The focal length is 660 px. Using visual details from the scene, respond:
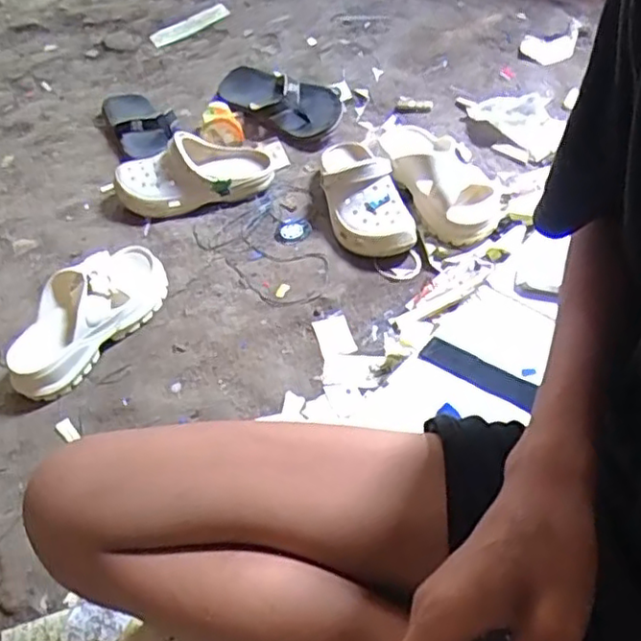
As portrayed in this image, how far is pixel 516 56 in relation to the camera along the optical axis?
1.18 m

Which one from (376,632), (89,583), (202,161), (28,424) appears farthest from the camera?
(202,161)

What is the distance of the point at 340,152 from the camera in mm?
1030

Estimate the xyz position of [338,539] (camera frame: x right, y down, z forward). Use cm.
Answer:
(1.2, 15.2, 46.0)

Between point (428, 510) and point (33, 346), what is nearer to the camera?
point (428, 510)

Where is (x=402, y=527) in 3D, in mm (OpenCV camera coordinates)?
(57, 144, 462)

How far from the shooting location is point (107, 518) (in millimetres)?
478

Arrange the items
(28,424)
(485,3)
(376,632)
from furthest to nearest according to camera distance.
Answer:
(485,3), (28,424), (376,632)

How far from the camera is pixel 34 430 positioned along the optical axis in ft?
2.57

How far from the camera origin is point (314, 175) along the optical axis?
1052mm

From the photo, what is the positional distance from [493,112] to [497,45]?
0.762ft

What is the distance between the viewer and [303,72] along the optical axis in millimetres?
1185

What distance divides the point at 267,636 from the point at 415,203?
2.130ft

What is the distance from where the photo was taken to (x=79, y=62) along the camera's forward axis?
1.36 metres

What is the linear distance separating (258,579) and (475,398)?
0.31 meters

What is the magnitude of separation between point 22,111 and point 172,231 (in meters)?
0.51

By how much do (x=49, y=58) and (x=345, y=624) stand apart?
133.2 centimetres

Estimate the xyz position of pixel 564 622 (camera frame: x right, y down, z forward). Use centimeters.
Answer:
(10.9, 13.5, 29.6)

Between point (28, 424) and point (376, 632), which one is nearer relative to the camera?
point (376, 632)

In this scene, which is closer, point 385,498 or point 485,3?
point 385,498

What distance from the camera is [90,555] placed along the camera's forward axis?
47.7 centimetres

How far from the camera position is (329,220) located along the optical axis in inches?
38.51

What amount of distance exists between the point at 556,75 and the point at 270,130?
0.49m
